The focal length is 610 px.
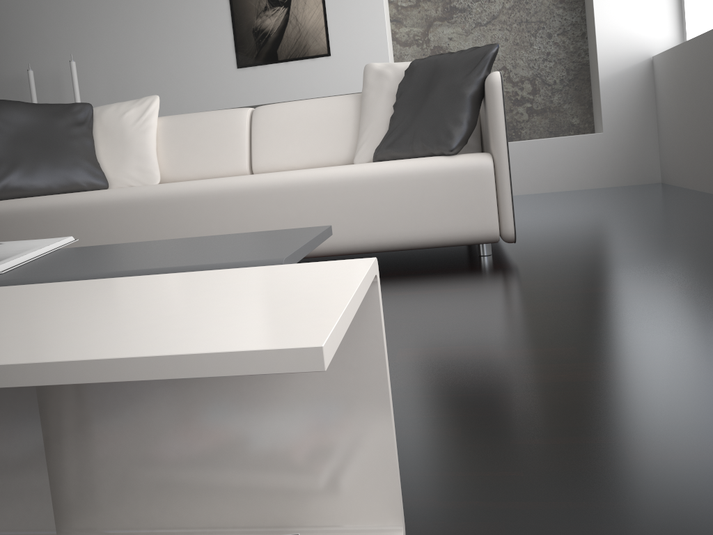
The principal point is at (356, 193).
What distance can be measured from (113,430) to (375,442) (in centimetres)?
30

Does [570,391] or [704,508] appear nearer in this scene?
[704,508]

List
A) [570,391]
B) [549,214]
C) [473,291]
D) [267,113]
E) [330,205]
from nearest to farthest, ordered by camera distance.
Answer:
[570,391], [473,291], [330,205], [267,113], [549,214]

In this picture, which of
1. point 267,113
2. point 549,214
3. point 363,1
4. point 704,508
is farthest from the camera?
point 363,1

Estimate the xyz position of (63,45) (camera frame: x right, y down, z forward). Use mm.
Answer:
(-2385, -1207, 4994)

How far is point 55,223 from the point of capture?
2.38 metres

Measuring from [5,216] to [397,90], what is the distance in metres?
1.66

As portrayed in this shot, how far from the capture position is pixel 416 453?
0.86 meters

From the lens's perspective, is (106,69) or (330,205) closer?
(330,205)

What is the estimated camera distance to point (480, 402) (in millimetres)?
1000

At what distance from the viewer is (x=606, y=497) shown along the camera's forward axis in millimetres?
709

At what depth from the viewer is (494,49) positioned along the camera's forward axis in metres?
2.24

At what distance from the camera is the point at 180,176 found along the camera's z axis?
2.88 meters

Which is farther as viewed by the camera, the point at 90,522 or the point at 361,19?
the point at 361,19

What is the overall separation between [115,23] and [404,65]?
3.14 metres

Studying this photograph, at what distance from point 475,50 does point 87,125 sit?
1794mm

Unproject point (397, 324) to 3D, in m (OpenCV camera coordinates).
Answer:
(0.10, 0.32, 1.50)

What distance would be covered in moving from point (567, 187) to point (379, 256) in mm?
2372

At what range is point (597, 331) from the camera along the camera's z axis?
1.29 m

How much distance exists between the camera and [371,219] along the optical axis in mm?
2204

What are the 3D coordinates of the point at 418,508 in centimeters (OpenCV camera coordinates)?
(7, 37, 73)

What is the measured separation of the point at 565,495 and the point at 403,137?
5.98 feet

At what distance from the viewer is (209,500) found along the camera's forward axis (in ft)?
2.26
